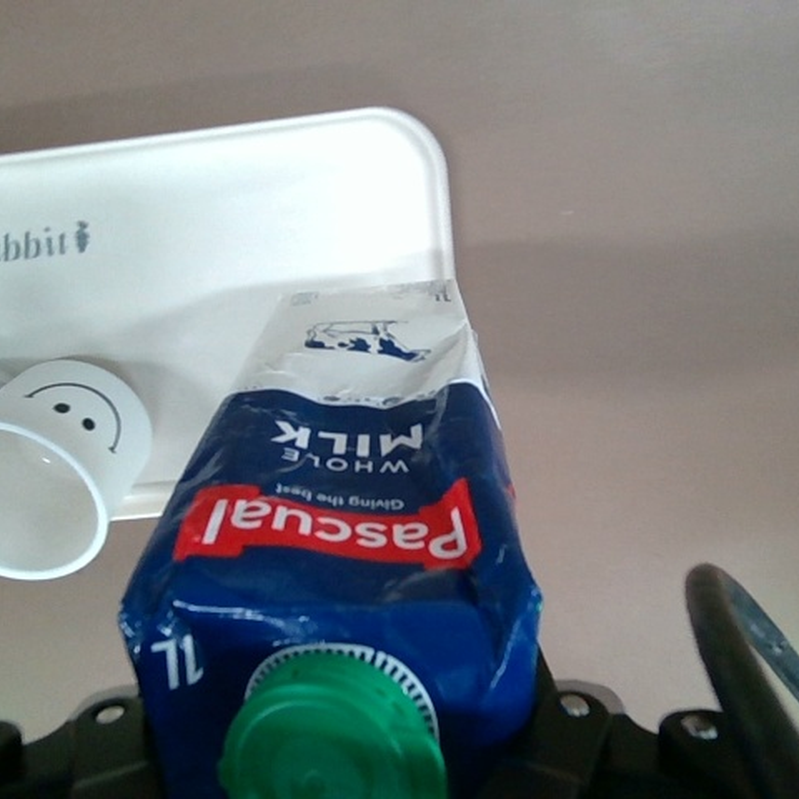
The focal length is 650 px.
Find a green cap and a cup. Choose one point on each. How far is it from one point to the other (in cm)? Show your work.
Green cap: at (328, 728), depth ≈ 9.6 cm
Cup: at (19, 483), depth ≈ 35.9 cm
Offset across the image ≈ 20.4 cm
Depth offset = 35.9 - 9.6 = 26.3 cm
Distance = sqrt(offset across the image^2 + depth offset^2) = sqrt(20.4^2 + 26.3^2) = 33.3 cm
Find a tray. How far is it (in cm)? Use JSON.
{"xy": [137, 257], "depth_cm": 34.7}
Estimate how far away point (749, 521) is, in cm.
43.3
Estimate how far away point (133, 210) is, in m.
0.337
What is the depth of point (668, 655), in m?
0.490
